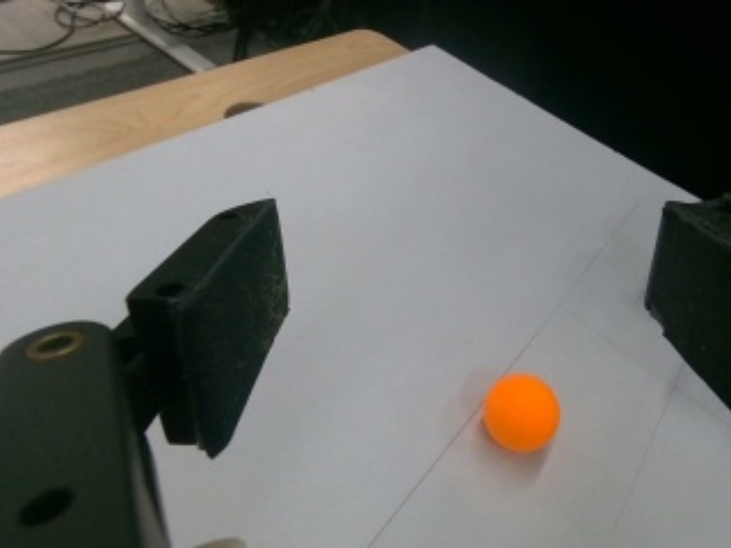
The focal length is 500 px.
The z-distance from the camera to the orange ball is 24.9 cm.
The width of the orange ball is 3.7 cm.
